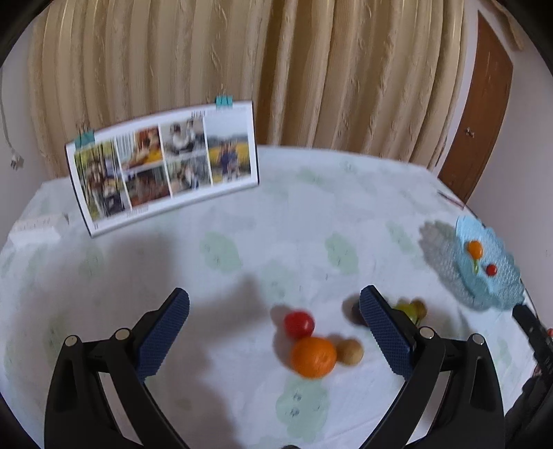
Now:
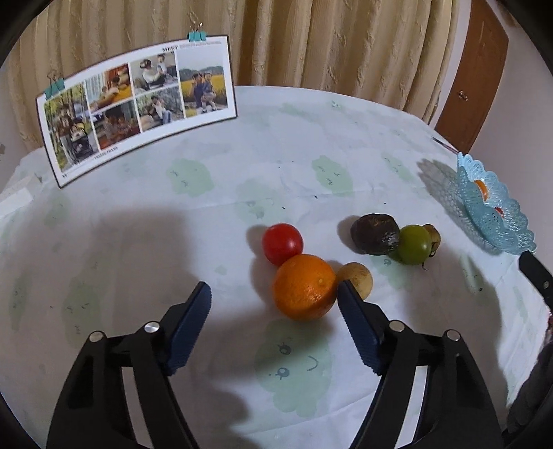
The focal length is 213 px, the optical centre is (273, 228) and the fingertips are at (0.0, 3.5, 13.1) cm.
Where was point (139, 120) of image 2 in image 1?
[169, 184]
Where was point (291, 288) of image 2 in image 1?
[304, 359]
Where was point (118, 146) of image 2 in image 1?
[148, 206]
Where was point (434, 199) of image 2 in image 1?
[429, 267]
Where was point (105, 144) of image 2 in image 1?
[137, 203]
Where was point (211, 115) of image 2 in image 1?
[235, 182]
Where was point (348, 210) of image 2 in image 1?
[352, 288]
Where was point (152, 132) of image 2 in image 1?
[181, 196]
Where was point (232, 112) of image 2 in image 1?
[255, 179]
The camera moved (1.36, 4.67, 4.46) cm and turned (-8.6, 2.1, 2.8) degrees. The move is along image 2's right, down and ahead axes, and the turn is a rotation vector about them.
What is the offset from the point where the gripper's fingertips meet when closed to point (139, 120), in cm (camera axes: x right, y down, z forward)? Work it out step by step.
In image 1: (169, 184)
Lens distortion: too large to triangulate
Estimated depth ≈ 21.1 cm
Right of the camera ≈ -17.7 cm
Down from the camera ≈ -14.1 cm
From the fingertips = (right, down, depth) − fingertips = (-17.7, -14.1, 21.1) − (0.0, 3.5, 13.1) = (-17.7, -17.6, 8.0) cm
Between the fingers? no
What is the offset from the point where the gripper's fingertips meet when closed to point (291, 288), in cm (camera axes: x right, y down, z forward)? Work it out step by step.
In image 1: (304, 359)
Lens distortion: too large to triangulate
Estimated depth ≈ 10.9 cm
Right of the camera = (x − centre x) × depth / focal length = (291 − 273) × 10.9 / 213 = 0.9 cm
Down from the camera = (y − centre y) × depth / focal length = (288 − 228) × 10.9 / 213 = 3.1 cm
From the fingertips = (right, down, depth) − fingertips = (0.9, 3.1, 10.9) − (0.0, 3.5, 13.1) = (0.9, -0.4, -2.2) cm
Between the fingers? yes
